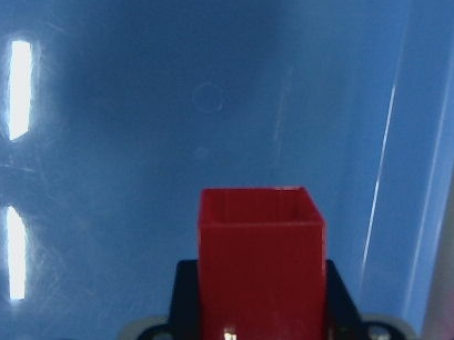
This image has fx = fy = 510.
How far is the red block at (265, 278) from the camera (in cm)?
13.1
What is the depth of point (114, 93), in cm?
24.8
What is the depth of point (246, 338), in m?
0.13
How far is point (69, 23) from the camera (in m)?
0.24
